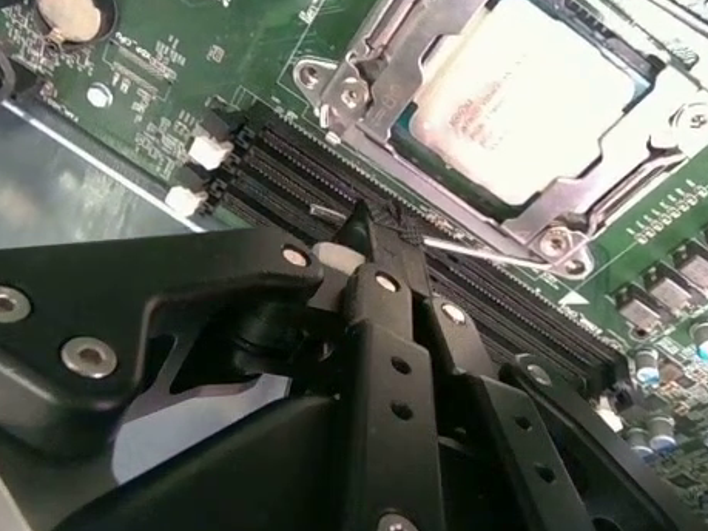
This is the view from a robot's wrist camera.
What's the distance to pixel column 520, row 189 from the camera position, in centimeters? 16.3
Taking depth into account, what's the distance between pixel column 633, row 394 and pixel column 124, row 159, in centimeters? 17.7
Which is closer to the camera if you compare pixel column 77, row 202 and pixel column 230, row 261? pixel column 230, row 261
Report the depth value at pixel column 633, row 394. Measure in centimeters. 18.6
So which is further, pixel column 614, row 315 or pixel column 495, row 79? pixel column 614, row 315
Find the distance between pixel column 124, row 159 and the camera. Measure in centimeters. 20.1
